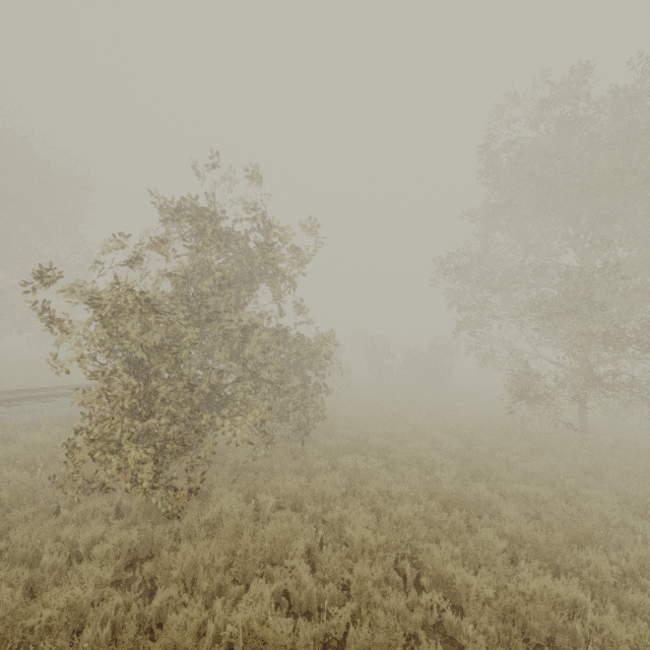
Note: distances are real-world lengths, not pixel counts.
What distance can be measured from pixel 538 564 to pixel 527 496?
232 centimetres

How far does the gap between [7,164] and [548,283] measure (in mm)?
30999

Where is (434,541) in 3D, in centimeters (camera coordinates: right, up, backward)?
(193, -383, -575)

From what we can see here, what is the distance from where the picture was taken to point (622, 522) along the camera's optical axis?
6.98 metres

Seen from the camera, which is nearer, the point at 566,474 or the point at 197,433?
the point at 197,433

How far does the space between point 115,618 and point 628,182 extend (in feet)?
57.7

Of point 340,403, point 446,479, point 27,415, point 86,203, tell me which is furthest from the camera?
point 86,203

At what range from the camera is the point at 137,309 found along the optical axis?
5543mm

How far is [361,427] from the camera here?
39.4 feet

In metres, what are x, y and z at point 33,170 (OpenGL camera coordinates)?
(-20.89, 11.08, -23.25)

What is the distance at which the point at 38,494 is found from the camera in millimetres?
6188

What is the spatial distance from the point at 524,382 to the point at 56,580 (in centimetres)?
1368

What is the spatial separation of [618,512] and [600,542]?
3.66 feet

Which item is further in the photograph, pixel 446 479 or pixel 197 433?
pixel 446 479

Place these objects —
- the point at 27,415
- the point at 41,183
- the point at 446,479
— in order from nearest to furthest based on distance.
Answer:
the point at 446,479 → the point at 27,415 → the point at 41,183

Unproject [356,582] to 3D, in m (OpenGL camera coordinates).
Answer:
(0.43, -3.48, -4.39)

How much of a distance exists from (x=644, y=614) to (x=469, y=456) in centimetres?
546

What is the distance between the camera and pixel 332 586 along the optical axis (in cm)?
449

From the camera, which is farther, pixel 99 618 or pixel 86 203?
pixel 86 203

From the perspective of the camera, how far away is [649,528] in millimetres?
6605

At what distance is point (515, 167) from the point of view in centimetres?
1334

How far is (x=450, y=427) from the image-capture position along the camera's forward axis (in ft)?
43.6

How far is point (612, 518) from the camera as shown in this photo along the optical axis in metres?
6.46
